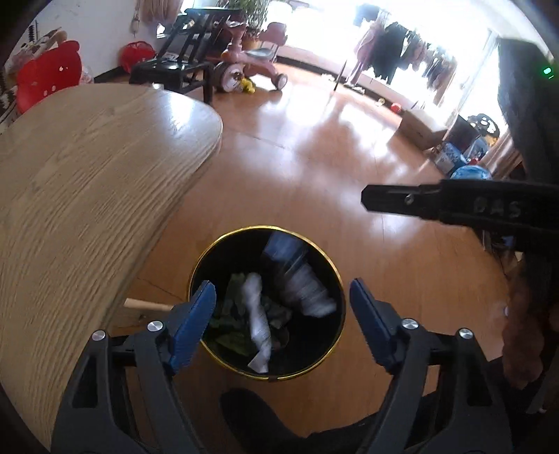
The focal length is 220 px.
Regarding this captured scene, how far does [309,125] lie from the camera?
1.214m

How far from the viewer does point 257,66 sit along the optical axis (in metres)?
1.272

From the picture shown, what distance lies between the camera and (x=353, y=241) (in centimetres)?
76.7

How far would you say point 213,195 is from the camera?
714 millimetres

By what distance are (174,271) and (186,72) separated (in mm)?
899

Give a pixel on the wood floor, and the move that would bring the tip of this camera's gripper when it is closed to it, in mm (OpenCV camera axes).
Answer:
[314, 168], offset (162, -310, 830)

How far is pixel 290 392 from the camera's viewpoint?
16.98 inches

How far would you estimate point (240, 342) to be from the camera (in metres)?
0.430

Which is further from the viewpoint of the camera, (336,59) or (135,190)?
(336,59)

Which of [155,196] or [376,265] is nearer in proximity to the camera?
[155,196]

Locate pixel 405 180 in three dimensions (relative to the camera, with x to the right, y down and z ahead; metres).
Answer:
(0.803, -0.301, 1.191)

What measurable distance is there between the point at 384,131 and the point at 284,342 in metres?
1.890

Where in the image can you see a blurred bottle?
(297, 276)

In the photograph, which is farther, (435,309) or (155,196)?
(435,309)

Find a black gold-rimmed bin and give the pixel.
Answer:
(314, 337)

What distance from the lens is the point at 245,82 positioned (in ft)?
4.135

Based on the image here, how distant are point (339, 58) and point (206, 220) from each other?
2.804 meters

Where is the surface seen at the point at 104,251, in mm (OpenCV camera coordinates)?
(-98, 13, 90)

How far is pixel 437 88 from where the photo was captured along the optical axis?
1540mm

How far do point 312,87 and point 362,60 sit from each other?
2.106 feet
